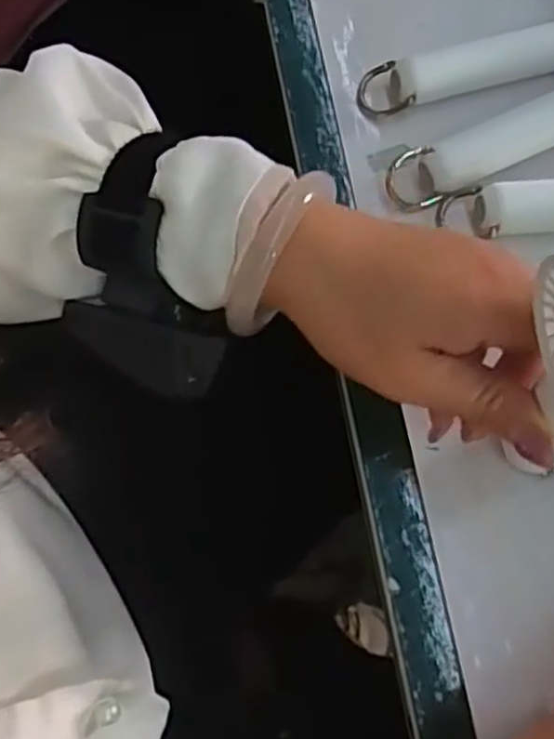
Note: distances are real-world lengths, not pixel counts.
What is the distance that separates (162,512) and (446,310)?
0.354 m

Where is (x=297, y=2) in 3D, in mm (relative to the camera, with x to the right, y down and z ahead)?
(11, -206, 387)

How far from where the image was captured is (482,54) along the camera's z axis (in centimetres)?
35.5

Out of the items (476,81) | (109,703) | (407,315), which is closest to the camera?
(407,315)

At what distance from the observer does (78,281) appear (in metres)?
0.319

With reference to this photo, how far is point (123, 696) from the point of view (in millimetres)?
299

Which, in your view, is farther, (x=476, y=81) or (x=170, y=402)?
(x=170, y=402)

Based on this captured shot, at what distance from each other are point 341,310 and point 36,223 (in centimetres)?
12.6

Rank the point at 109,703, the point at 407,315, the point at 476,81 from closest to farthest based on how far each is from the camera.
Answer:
the point at 407,315, the point at 109,703, the point at 476,81

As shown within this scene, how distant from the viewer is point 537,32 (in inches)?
13.87

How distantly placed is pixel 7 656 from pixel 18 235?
0.148 m

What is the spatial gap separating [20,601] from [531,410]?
174mm

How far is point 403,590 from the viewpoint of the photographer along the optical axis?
12.09 inches

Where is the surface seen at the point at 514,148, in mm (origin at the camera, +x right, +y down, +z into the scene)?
(114, -106, 334)

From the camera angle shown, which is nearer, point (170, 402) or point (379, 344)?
point (379, 344)

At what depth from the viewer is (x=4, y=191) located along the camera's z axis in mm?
279

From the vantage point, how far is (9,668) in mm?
240

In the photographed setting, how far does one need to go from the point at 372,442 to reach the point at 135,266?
0.404 ft

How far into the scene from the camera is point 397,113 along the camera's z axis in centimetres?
36.0

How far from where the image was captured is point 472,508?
316mm

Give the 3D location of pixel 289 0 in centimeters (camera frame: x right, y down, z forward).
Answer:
(0.7, -20.7, 38.8)

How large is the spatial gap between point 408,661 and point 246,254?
16.8cm
